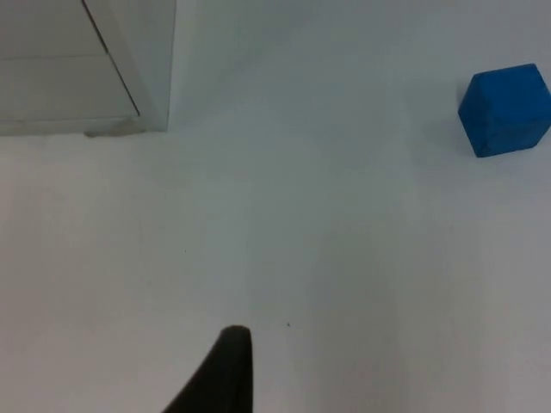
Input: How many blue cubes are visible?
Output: Just one.
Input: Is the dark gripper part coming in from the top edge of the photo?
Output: No, the dark gripper part comes in from the bottom edge.
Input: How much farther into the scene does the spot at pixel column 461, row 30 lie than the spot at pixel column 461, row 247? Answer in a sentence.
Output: The depth gap between the spot at pixel column 461, row 247 and the farther spot at pixel column 461, row 30 is 85 millimeters.
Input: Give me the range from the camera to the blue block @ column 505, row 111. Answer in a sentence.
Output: The camera sees the blue block @ column 505, row 111 at a depth of 395 millimeters.
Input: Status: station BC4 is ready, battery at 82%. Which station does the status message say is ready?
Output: The station that is ready is BC4.
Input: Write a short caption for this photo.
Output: A robot's view looking down on a pale surface with a few things around its edges.
